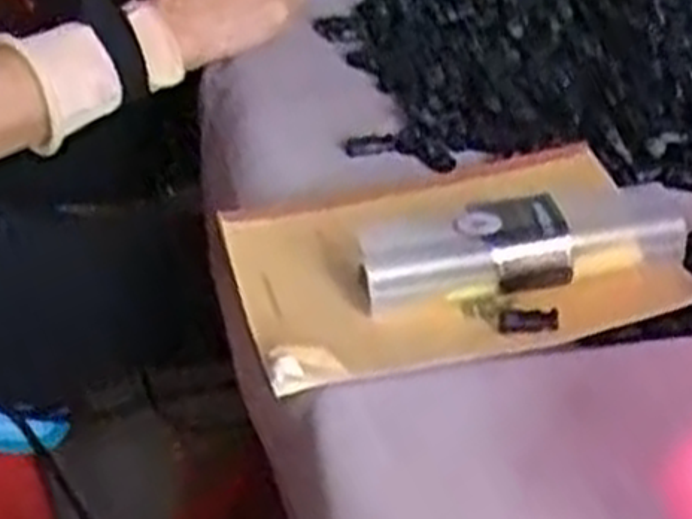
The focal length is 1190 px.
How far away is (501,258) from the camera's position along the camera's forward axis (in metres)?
0.55

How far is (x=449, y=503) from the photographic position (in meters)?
0.47

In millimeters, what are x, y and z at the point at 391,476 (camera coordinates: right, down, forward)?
(18, 88, 481)

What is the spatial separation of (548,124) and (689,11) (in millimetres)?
128

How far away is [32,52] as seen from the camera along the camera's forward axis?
2.284 feet

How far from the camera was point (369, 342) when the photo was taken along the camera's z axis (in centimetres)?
53.6

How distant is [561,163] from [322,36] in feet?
0.81

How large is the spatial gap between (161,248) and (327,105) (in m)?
0.17

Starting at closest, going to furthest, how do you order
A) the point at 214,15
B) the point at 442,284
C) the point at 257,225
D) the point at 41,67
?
the point at 442,284 < the point at 257,225 < the point at 41,67 < the point at 214,15

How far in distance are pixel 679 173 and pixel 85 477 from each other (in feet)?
1.46

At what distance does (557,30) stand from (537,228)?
9.28 inches

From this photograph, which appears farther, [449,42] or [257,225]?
[449,42]

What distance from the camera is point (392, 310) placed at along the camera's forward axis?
546 mm

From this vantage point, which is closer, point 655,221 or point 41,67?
point 655,221

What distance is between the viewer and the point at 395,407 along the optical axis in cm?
50.3

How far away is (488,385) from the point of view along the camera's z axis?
504mm

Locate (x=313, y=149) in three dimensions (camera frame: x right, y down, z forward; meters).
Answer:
(-0.019, -0.064, 0.699)

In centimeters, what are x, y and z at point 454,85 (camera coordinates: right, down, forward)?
(6.4, -10.4, 70.7)

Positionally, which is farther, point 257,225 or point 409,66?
point 409,66

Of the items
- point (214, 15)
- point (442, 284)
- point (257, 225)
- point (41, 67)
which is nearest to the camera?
point (442, 284)

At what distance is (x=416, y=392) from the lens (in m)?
0.51

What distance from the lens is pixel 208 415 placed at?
2.784 ft

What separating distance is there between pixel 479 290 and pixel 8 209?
1.090ft
